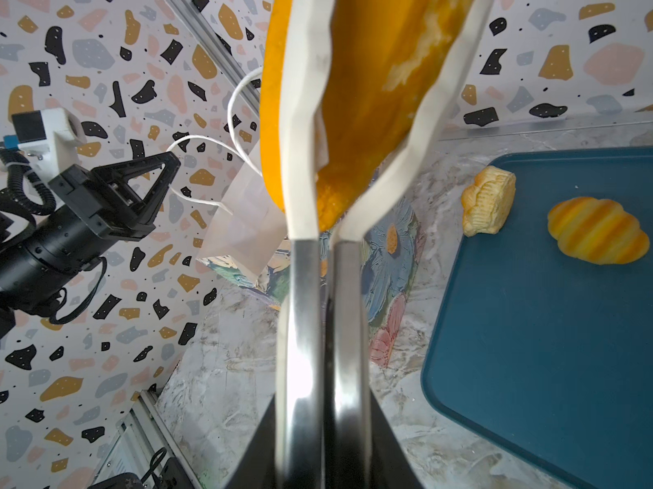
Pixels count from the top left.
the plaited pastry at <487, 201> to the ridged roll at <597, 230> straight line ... 10.9 cm
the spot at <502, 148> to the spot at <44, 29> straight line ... 81.2 cm
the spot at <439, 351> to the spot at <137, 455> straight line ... 62.8 cm
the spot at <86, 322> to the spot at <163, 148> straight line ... 38.5 cm
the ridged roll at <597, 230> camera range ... 30.0 cm
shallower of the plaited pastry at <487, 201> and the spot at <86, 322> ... The plaited pastry at <487, 201>
